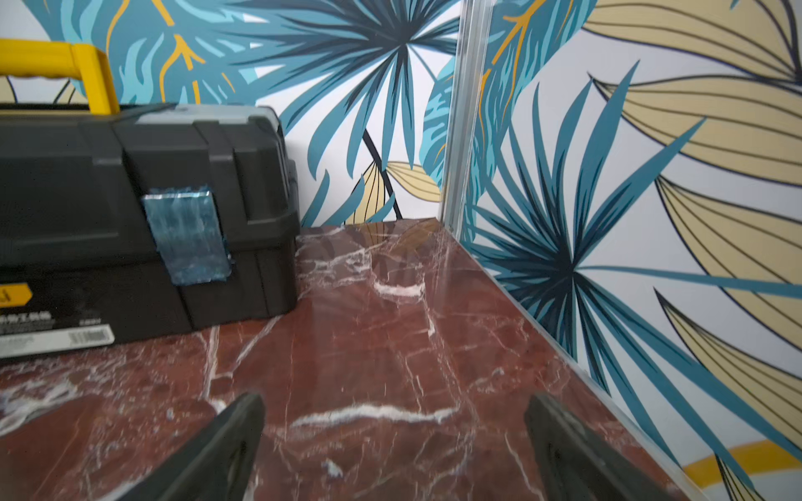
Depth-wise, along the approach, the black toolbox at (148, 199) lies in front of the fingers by 13.9 centimetres.
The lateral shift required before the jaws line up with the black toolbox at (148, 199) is 18.6 centimetres left.
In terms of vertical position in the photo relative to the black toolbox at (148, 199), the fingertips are further down.
